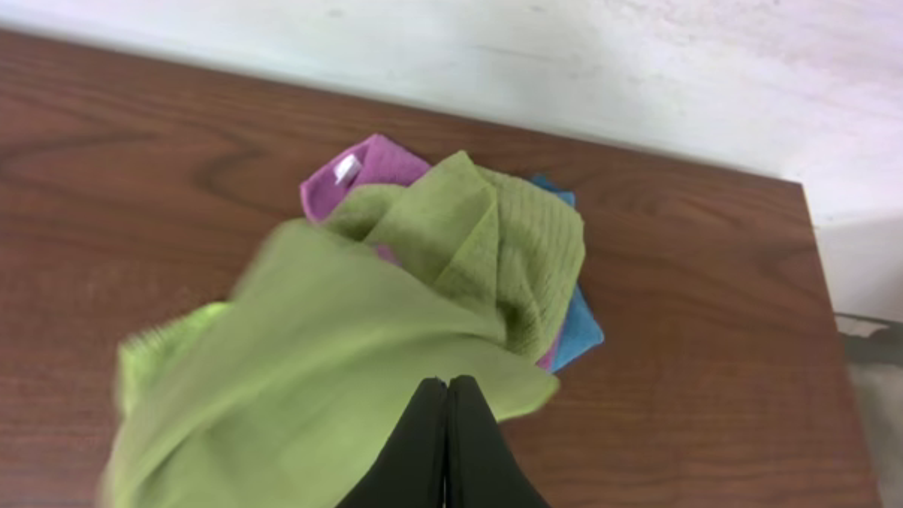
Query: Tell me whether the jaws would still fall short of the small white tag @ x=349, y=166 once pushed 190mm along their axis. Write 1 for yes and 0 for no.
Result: 1
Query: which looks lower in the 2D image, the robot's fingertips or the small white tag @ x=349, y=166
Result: the robot's fingertips
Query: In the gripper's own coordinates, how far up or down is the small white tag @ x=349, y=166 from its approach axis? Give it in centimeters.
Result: 3.0cm down
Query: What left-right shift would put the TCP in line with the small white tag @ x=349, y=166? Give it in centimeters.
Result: 7.4cm left
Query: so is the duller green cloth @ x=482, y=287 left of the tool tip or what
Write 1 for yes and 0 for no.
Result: 0
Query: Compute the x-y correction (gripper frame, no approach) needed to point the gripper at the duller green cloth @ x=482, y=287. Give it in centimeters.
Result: 2.1cm right, 7.5cm down
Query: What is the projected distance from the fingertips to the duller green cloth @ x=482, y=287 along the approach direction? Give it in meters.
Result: 0.181m
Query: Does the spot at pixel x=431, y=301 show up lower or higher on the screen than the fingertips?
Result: higher
